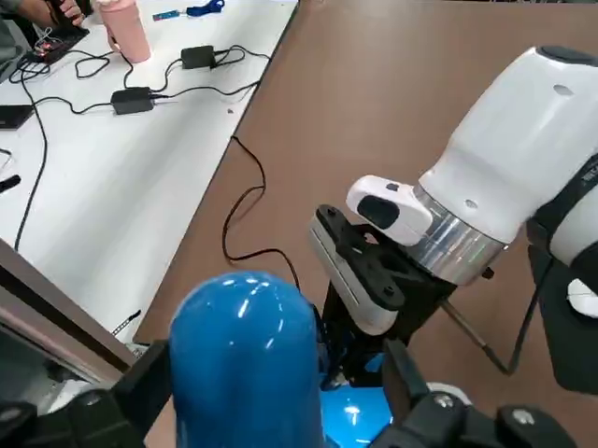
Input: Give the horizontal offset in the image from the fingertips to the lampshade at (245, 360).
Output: 8 mm left
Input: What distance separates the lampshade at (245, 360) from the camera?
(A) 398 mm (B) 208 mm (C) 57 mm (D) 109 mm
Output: (D) 109 mm
